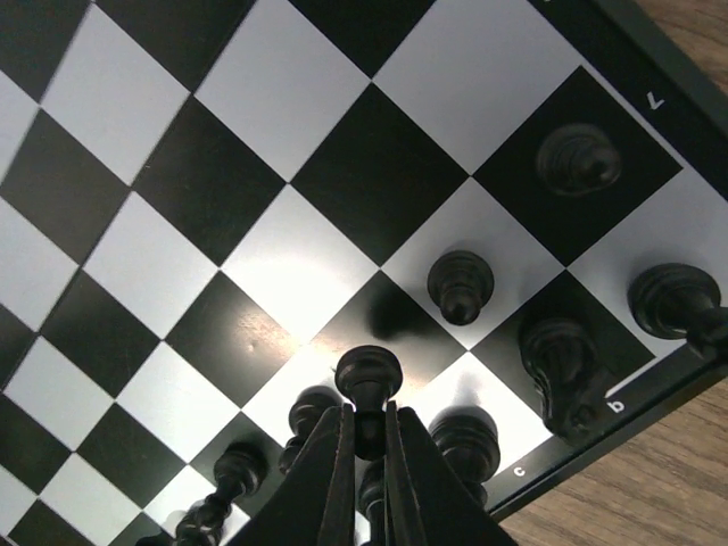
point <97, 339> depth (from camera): 5.4 in
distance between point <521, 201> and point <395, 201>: 1.2 in
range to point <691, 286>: 3.6 in
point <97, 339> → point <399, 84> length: 4.6 in
